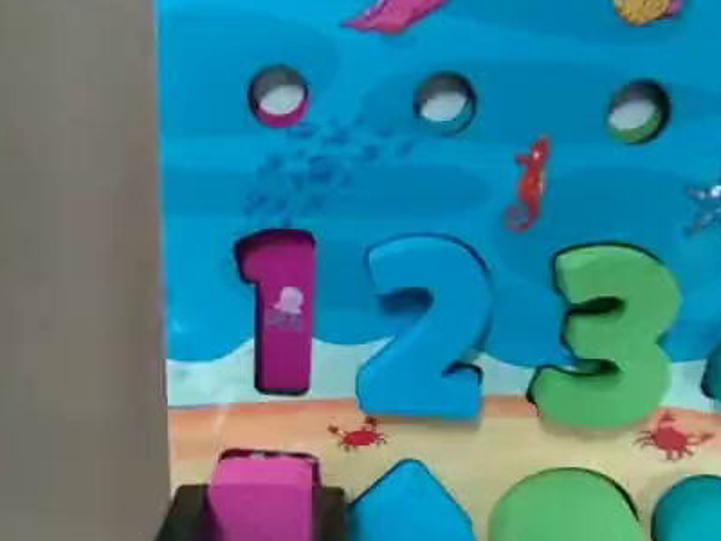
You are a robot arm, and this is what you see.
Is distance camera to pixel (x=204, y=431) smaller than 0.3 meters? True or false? True.
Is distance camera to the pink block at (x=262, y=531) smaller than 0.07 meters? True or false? False.
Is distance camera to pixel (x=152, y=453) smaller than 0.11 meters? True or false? False.
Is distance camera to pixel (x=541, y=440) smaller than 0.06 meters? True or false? False.
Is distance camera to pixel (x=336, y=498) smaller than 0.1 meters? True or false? False.
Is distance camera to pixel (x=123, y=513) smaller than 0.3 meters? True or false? True.
